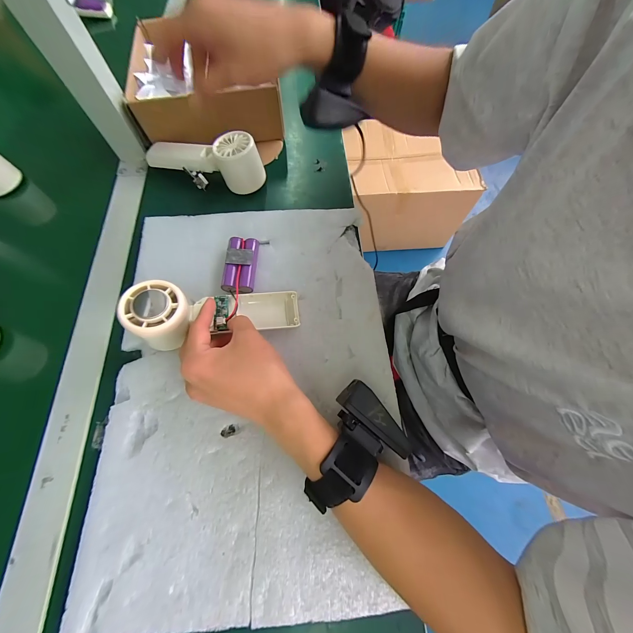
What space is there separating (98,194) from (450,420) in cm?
140.4

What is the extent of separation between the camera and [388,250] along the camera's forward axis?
120.4 cm

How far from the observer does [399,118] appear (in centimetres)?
33.4

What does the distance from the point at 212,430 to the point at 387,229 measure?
971 millimetres

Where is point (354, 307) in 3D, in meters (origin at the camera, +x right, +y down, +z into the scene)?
(0.043, -0.010, 0.299)

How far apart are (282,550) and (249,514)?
38 millimetres

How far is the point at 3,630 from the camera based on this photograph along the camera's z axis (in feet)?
0.682

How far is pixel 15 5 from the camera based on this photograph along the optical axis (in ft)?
0.837

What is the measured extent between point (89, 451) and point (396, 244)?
114.9cm

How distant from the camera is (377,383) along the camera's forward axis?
271mm

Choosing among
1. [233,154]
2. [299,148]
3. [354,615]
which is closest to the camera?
[354,615]

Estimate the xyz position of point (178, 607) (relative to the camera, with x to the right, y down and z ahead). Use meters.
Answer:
(-0.107, 0.224, 0.205)

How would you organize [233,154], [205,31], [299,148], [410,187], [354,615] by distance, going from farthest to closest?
[410,187], [299,148], [233,154], [205,31], [354,615]

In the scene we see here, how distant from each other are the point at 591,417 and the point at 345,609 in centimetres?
22.9

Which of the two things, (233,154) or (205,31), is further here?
(233,154)

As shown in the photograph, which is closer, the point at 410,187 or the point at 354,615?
the point at 354,615

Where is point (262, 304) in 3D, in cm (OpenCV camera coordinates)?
(-6.1, -1.3, 29.7)

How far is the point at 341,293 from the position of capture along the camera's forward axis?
309 mm

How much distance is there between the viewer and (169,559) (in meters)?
0.216

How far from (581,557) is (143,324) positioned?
37.0cm

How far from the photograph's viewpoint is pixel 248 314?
293mm

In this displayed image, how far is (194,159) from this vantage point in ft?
1.185
